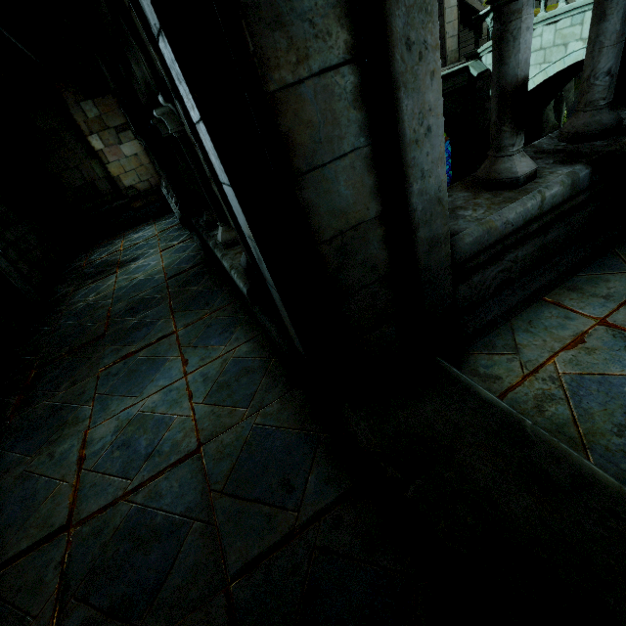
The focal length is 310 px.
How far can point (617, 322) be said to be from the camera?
226 cm

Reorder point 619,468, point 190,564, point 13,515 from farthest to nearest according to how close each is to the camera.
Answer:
point 13,515, point 190,564, point 619,468

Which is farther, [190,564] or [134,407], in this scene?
[134,407]

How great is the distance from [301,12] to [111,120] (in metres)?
10.7

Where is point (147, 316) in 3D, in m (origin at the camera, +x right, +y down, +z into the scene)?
(-2.37, 0.05, 4.48)

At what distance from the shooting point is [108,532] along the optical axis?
2.11 metres

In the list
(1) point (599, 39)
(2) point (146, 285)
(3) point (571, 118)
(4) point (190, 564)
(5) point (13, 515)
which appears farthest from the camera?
(2) point (146, 285)

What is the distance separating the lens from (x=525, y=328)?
97.1 inches

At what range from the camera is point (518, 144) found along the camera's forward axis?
2.18 metres

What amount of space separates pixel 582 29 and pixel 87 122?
15788 millimetres

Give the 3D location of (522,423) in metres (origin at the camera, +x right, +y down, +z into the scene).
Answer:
(1.16, 0.61, 1.74)

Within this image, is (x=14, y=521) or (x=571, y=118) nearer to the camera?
(x=14, y=521)

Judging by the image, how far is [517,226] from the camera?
2123 millimetres

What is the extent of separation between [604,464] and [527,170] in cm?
188

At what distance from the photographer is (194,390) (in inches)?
116

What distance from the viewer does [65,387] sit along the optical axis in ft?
12.3

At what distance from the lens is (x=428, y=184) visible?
1.61 meters

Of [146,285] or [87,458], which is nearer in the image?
[87,458]

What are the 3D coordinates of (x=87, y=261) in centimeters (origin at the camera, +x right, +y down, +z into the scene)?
(-596, -136, 827)

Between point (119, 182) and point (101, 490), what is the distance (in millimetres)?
10068

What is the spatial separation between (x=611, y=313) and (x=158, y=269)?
650cm

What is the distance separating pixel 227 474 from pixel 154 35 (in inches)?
98.5

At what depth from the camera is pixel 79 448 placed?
2.75 metres
